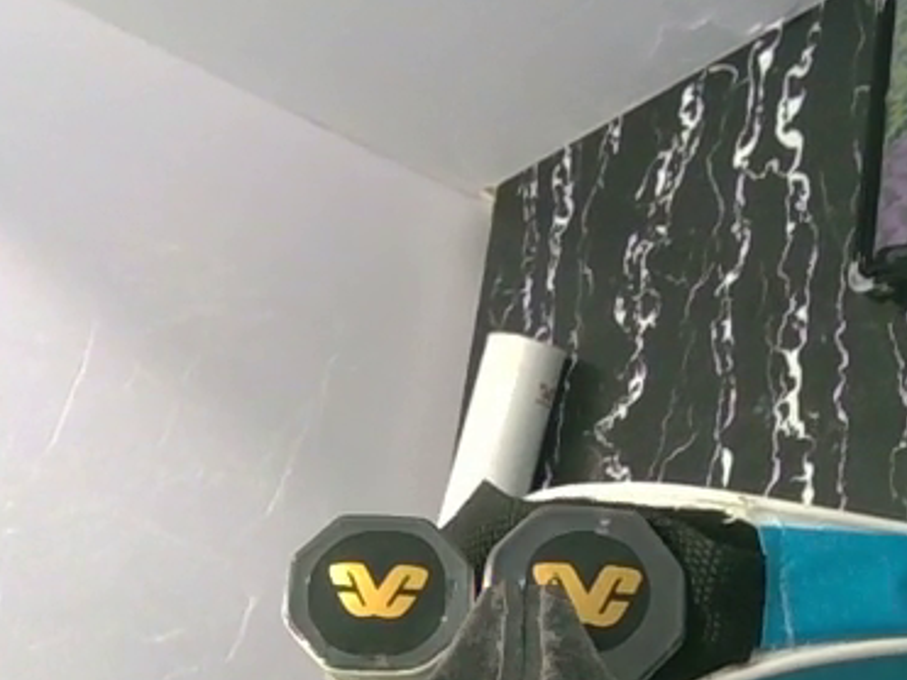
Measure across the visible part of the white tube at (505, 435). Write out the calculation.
Physical size ≈ 6.5 cm
Endpoints: (462, 424), (540, 444)
Apparent size = √((540 - 462)² + (444 - 424)²) = 81 px
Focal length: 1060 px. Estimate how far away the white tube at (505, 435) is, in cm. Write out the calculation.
Distance from the camera = focal length × physical size / apparent size = 1060 × 6.5 / 81 = 85.1 cm
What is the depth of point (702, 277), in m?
0.768
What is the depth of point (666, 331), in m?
0.786
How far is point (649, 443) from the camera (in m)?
0.768
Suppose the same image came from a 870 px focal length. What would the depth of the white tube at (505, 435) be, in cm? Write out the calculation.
Distance from the camera = focal length × physical size / apparent size = 870 × 6.5 / 81 = 69.8 cm
